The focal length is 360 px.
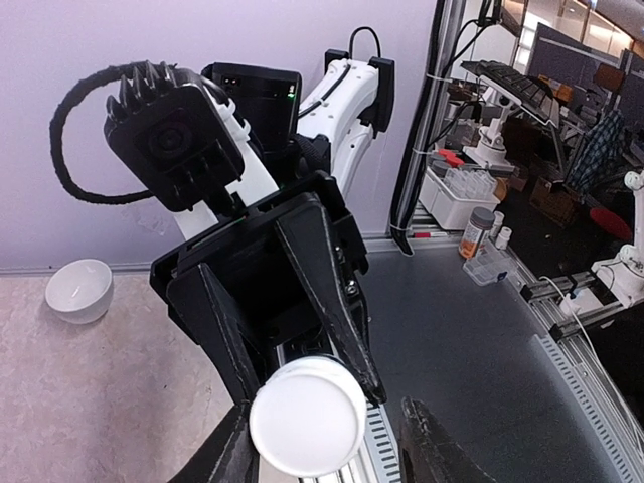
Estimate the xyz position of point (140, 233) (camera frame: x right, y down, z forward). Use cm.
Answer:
(-35.7, -1.6, 63.3)

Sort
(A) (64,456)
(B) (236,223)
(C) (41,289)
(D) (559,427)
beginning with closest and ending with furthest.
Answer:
(B) (236,223), (A) (64,456), (D) (559,427), (C) (41,289)

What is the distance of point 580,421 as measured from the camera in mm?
419

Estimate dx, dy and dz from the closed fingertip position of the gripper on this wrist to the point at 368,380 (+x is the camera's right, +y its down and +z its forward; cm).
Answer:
(1.3, -0.8, 0.8)

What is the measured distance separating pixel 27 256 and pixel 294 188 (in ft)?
2.504

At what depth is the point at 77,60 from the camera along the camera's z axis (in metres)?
0.413

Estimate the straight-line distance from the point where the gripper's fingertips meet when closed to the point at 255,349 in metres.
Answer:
0.054

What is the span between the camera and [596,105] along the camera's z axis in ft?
8.164

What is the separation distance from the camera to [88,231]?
599 millimetres

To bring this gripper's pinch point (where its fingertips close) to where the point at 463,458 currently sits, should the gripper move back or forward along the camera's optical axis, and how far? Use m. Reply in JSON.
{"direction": "back", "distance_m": 0.033}

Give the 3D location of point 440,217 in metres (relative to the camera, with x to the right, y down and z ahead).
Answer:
(0.277, -0.057, 0.811)

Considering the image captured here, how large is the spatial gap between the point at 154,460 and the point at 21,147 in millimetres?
561

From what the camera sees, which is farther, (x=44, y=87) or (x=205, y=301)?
(x=44, y=87)

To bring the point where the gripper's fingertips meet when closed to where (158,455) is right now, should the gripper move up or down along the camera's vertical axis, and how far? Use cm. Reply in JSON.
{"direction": "down", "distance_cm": 20.9}

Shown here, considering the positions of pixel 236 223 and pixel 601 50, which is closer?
pixel 236 223

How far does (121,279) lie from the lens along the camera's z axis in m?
0.570

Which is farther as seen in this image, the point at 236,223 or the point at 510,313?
the point at 510,313

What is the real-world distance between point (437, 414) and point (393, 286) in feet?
0.849

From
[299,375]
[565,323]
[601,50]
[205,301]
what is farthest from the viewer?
[601,50]

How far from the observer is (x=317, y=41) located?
49.9 cm

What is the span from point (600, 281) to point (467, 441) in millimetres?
587

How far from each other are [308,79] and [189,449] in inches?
22.10

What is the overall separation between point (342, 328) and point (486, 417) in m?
0.457

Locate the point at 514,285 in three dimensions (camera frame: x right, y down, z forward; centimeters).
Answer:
(40.6, 9.2, 67.6)

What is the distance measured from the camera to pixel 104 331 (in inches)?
18.74

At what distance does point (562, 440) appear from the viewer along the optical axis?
39.5cm

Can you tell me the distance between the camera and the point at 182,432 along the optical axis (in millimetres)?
380
